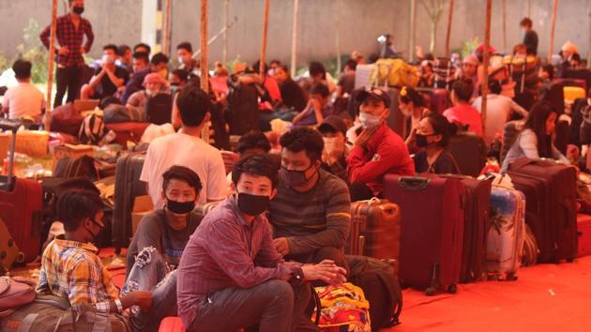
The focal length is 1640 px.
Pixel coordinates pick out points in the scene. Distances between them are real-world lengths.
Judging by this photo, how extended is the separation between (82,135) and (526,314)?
8253 mm

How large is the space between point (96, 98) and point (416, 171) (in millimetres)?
10620

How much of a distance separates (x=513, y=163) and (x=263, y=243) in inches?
203

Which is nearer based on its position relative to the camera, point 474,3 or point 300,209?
point 300,209

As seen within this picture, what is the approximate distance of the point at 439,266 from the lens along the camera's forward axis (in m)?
9.96

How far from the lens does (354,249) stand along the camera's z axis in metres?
9.58

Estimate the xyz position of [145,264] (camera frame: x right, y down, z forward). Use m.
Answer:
(-0.69, 0.46, 7.60)

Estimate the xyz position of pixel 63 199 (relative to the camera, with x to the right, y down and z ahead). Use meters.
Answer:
(-1.02, 0.15, 7.20)

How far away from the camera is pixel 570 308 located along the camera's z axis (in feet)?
32.5

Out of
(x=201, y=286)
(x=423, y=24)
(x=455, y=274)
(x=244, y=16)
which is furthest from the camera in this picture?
(x=423, y=24)

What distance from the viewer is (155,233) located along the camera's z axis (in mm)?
7881

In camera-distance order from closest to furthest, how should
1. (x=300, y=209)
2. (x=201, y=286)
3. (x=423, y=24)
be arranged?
(x=201, y=286), (x=300, y=209), (x=423, y=24)

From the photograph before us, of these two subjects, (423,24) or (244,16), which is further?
(423,24)

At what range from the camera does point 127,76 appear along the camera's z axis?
21.6 meters

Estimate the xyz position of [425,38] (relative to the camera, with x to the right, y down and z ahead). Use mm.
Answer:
(3364, -3291, 42414)

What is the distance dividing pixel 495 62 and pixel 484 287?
11153mm

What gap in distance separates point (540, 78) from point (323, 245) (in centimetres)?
1646

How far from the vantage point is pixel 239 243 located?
680cm

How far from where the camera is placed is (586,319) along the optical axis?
951cm

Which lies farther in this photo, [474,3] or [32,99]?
[474,3]

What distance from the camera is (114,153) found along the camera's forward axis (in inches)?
590

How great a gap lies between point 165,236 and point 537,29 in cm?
3764

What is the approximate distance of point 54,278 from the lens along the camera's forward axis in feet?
23.2
